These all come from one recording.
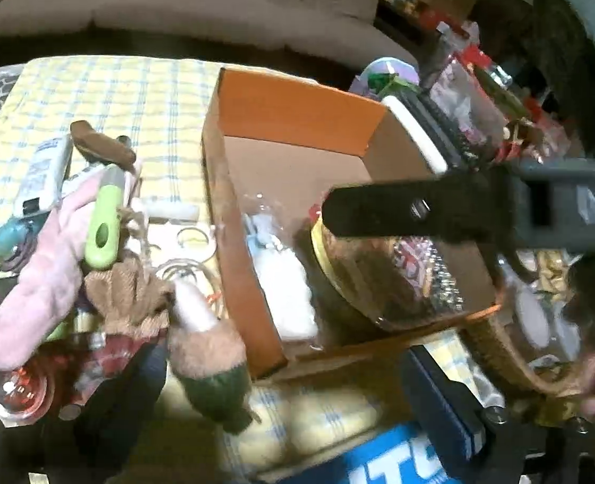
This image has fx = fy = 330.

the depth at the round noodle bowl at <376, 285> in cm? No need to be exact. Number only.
28

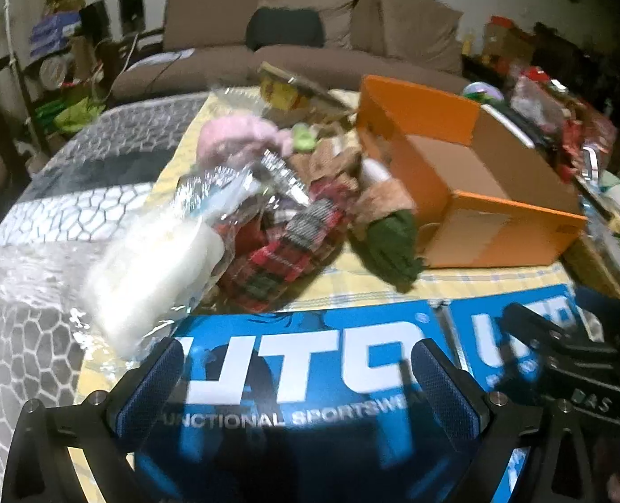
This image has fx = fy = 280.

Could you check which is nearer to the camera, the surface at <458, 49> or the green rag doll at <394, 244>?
green rag doll at <394, 244>

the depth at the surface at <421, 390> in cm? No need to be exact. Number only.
12

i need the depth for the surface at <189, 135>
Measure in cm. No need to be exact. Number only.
38

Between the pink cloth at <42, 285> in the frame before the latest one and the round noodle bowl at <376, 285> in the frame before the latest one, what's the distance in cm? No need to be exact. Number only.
25

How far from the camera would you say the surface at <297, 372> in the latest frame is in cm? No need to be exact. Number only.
13

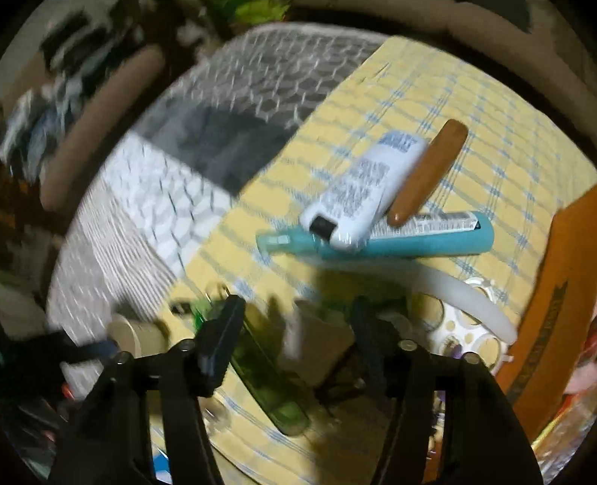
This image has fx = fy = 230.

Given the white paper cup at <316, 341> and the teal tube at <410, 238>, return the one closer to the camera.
teal tube

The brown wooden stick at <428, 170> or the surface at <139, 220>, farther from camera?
surface at <139, 220>

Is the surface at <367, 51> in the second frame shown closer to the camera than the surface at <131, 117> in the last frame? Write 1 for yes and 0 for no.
0

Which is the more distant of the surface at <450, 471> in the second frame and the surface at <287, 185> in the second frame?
surface at <287, 185> in the second frame

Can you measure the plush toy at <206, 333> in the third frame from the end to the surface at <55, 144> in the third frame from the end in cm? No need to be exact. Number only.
25

